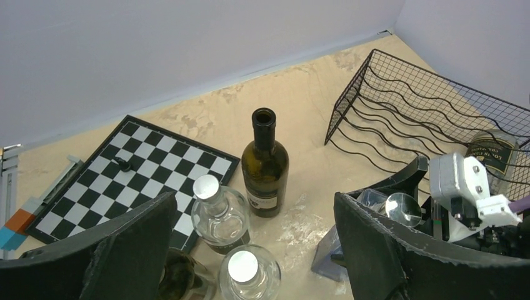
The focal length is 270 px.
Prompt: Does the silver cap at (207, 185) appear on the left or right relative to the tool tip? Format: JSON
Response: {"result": "left"}

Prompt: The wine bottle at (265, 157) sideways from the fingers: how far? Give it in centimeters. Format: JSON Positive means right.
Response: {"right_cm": 0.4}

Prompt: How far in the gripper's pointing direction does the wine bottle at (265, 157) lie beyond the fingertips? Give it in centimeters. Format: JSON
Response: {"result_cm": 16.8}

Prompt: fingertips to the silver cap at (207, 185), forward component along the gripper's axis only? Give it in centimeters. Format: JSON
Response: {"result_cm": 11.0}

